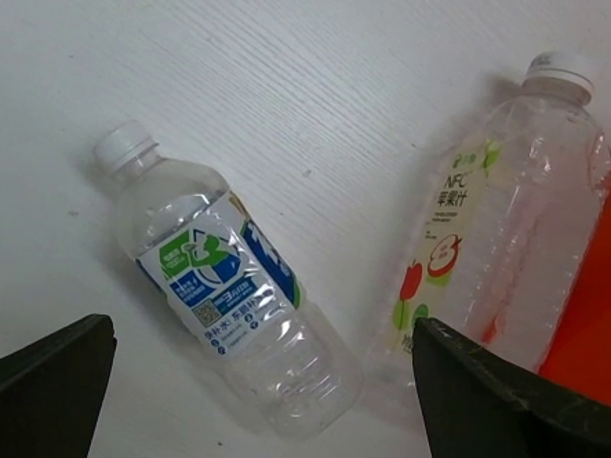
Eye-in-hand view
[request] By how much, and which way, is the bottle near (186, 231) off to the side of the gripper?
[reply] The arm's lateral step to align the jaws with the bottle near (186, 231) is 4.1 cm left.
[request] Teleop check — nudging the hand 4 cm forward, would it still be short of the bottle near (186, 231)? Write 1 for yes and 0 for no.
[reply] 1
